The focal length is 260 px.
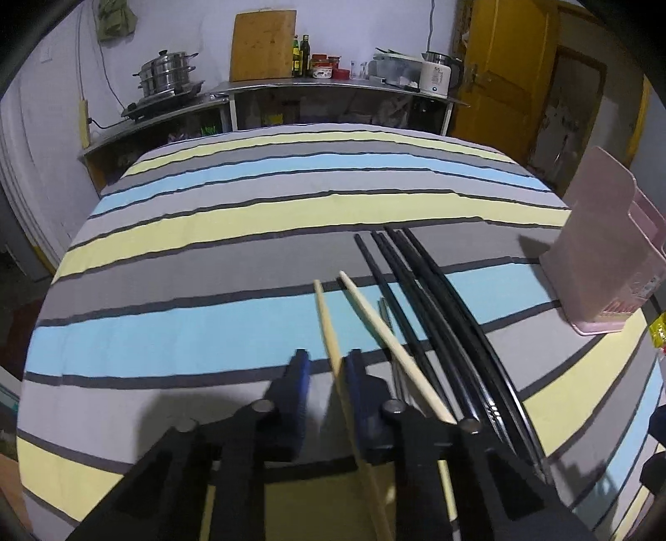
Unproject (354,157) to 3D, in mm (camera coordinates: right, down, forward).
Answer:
(30, -163, 282)

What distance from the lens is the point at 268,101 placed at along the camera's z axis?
1.004 meters

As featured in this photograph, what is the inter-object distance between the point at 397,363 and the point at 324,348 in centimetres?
4.0

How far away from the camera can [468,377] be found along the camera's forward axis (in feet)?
0.395

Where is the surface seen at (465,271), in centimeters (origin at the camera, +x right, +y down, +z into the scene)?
(10.2, -1.4, 17.1)

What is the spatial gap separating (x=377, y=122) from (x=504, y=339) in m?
1.470

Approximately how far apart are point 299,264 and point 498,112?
1711mm

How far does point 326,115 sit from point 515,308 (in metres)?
1.407

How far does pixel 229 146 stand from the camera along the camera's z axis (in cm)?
30.5

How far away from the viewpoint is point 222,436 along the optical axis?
6.3 cm

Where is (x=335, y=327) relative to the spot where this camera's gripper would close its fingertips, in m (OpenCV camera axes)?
(0.003, -0.015, 0.010)

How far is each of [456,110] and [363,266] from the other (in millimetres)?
1431

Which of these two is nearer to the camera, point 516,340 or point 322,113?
point 516,340

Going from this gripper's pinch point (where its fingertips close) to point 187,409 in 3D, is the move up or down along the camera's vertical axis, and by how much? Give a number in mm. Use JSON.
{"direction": "down", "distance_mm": 25}

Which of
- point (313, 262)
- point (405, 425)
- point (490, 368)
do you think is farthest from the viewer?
point (313, 262)

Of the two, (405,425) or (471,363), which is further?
(471,363)

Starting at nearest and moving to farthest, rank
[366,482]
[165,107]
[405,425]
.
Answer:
[405,425], [366,482], [165,107]

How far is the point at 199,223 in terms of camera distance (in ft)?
0.624

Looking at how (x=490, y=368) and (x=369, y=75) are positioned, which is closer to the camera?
(x=490, y=368)

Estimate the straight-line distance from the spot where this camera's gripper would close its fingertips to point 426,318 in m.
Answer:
0.063

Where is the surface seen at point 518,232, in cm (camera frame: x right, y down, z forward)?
(20.3, -6.3, 21.5)

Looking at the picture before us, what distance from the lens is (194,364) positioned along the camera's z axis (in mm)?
120

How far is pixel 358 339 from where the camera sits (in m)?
0.136

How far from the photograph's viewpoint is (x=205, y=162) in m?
0.272

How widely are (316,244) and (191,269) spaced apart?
0.091 metres

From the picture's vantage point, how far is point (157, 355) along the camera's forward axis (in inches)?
4.71

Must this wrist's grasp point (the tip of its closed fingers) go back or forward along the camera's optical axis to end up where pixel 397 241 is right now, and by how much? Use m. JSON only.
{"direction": "forward", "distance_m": 0.056}
